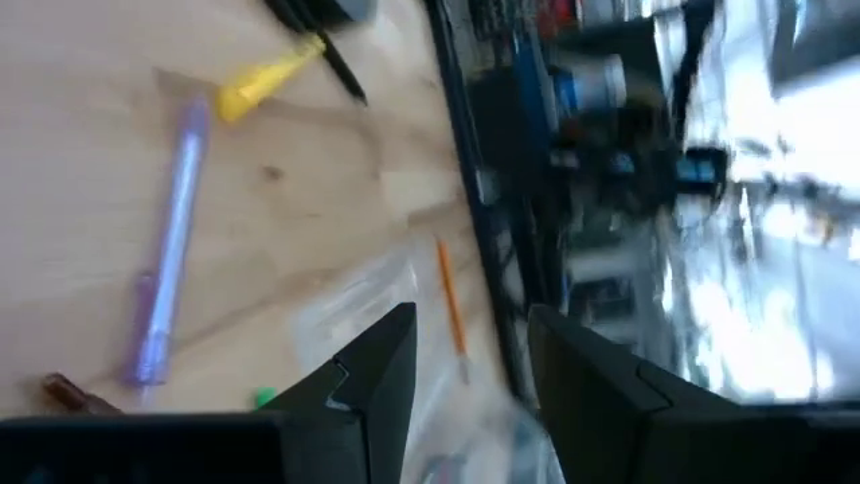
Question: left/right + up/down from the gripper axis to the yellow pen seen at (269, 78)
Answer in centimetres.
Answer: 10.7 centimetres left, then 6.2 centimetres up.

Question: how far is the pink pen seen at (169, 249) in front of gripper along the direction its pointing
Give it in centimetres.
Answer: 7.3 centimetres.

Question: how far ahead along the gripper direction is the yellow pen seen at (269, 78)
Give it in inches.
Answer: 6.9 inches.

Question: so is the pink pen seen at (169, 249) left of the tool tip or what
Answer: Yep.

